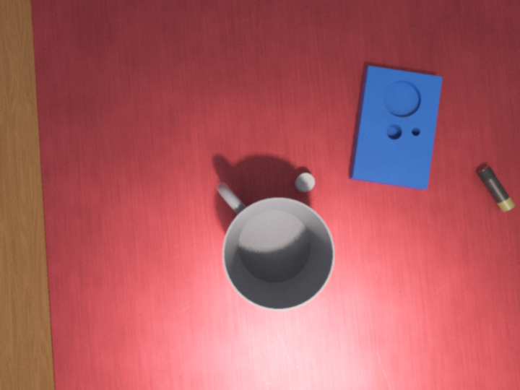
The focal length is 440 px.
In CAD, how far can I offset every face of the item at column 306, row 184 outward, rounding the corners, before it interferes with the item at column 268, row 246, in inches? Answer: 0.9 in.
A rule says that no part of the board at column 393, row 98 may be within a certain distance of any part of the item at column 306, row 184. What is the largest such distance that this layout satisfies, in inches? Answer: 1.6 in.
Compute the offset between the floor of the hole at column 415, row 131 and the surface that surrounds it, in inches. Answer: 0.7 in.
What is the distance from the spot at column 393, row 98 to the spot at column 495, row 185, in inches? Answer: 5.6 in.
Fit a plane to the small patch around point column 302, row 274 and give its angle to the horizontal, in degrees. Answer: 84 degrees.
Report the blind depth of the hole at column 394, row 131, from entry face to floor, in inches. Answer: 0.6 in.
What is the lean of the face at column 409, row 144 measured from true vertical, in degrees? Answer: 90 degrees.
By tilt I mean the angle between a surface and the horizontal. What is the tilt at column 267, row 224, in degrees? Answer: 0 degrees.
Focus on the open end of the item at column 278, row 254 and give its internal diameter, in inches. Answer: 3.6 in.
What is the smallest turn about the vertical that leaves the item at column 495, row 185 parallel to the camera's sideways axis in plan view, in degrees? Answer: 58 degrees.
